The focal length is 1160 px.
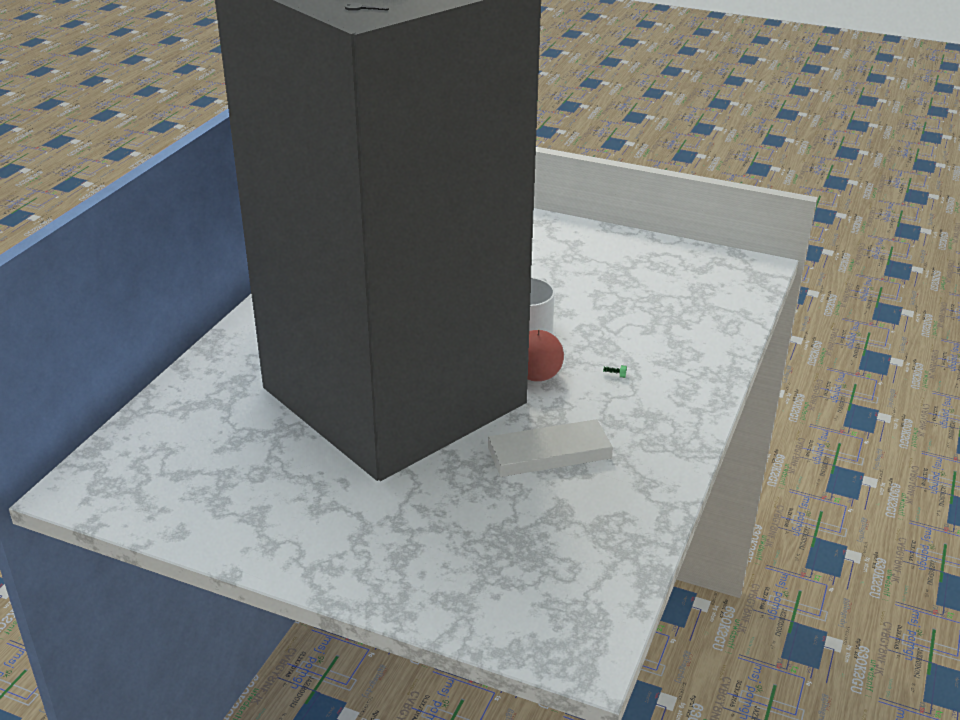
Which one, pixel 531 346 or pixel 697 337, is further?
pixel 697 337

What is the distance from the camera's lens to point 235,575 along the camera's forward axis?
1413 millimetres

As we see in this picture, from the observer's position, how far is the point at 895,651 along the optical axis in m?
2.415

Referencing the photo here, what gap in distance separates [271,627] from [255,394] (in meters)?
0.826

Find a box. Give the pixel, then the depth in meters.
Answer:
(549, 447), 1.586 meters

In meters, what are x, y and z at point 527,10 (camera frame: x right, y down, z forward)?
(0.056, -0.410, 1.359)

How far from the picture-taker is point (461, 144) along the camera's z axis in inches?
54.45

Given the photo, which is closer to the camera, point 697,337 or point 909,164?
point 697,337

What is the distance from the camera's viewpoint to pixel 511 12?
1.344m

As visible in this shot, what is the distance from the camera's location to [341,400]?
154.8cm

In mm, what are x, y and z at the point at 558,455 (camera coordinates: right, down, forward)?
(107, 130, 1572)

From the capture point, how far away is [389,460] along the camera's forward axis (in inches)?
61.08

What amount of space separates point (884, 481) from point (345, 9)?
2.073 meters

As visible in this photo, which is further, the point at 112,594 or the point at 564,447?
the point at 112,594

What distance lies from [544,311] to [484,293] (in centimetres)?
28.0

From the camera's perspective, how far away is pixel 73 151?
4.415 m

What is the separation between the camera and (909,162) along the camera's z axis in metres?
4.380

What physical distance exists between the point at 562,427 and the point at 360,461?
0.285 m
